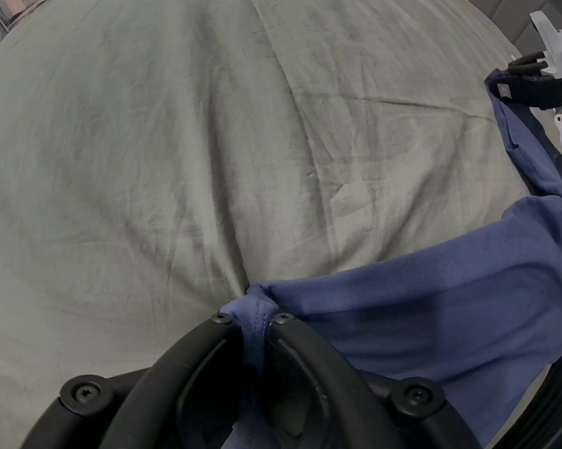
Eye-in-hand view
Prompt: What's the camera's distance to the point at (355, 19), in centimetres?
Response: Estimated at 15.2 cm.

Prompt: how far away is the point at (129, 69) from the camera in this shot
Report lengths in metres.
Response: The camera is 0.107 m from the point at (129, 69).

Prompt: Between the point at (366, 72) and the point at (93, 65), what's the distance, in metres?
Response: Looks like 0.218 m.

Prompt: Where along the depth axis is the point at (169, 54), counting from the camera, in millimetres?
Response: Maybe 114 mm.

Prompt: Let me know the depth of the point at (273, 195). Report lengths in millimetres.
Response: 102 mm or so.

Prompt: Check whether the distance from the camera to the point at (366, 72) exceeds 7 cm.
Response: Yes.

